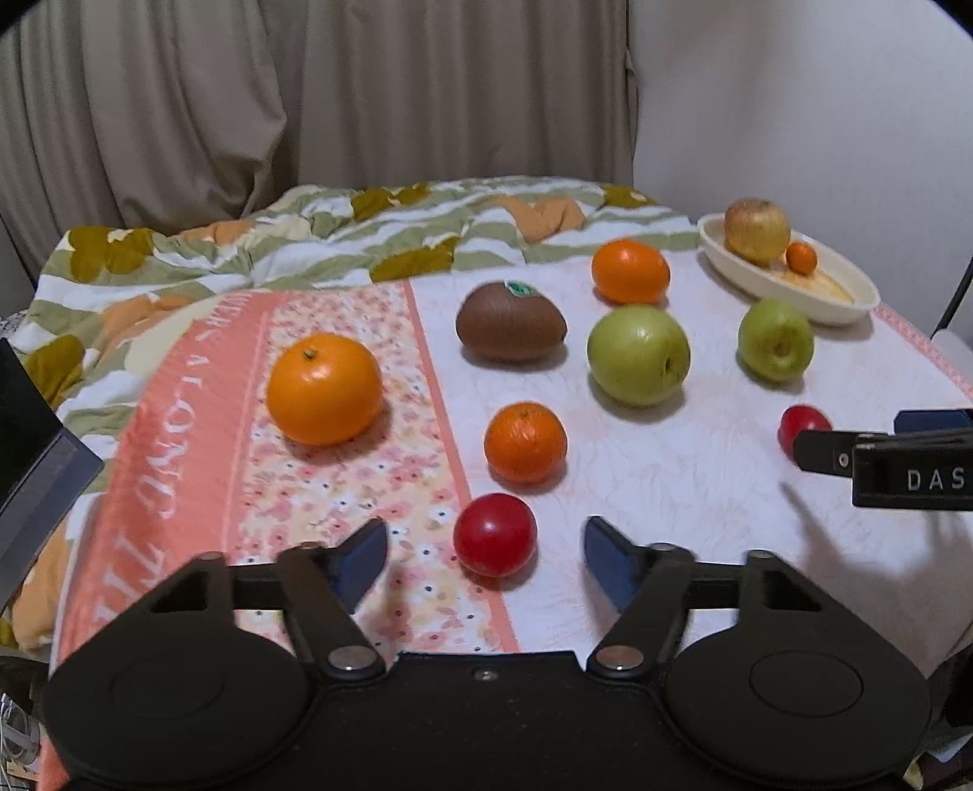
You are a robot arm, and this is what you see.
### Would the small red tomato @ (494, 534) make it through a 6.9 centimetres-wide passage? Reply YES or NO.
YES

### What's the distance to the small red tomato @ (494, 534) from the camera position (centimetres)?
16 centimetres

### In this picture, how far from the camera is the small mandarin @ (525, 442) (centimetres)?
19 centimetres

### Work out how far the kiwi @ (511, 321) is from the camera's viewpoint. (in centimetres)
24 centimetres

